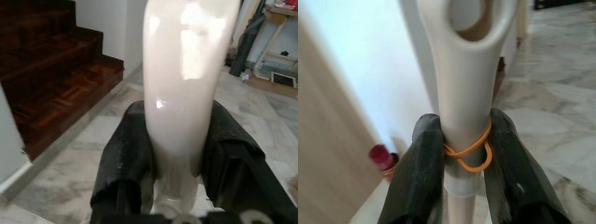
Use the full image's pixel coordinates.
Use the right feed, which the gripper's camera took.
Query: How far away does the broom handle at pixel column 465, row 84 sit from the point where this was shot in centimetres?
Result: Maybe 6.3cm.
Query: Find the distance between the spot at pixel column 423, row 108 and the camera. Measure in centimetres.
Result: Roughly 66.4cm.
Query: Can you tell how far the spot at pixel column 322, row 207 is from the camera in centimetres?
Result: I'd say 81.0cm.
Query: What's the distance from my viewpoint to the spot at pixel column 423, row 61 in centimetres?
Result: Roughly 55.3cm from the viewpoint.
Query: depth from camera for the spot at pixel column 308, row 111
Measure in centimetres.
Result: 75.1cm or so.
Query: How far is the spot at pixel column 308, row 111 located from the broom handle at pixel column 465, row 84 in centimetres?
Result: Best guess: 88.4cm.
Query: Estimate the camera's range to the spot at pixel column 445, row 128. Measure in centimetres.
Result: The spot at pixel column 445, row 128 sits about 7.5cm away.
